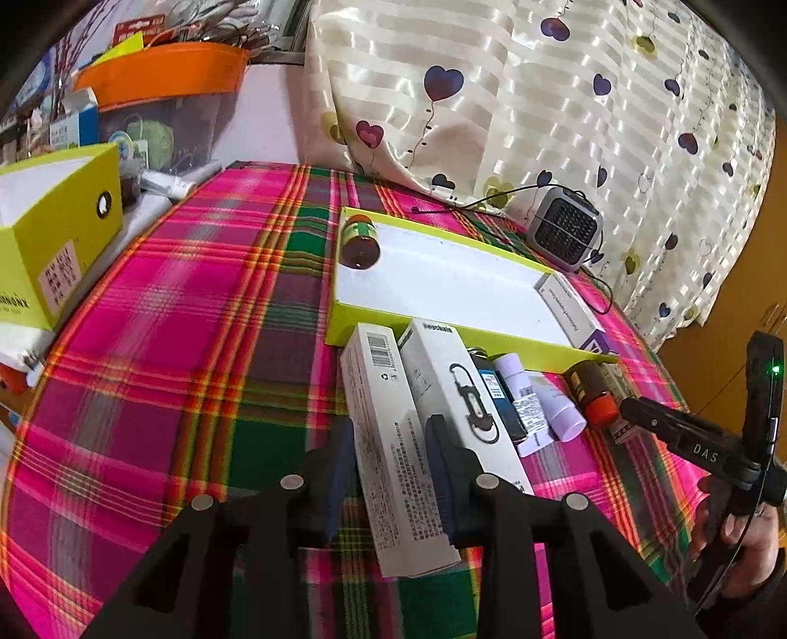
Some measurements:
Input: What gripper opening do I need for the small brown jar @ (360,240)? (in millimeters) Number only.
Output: 32
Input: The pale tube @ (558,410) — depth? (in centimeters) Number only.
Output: 18
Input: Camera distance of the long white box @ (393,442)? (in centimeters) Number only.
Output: 12
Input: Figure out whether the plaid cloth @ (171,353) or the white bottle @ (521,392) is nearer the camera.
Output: plaid cloth
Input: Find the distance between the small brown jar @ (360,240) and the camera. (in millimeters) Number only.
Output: 234
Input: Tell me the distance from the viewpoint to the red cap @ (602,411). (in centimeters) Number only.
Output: 19
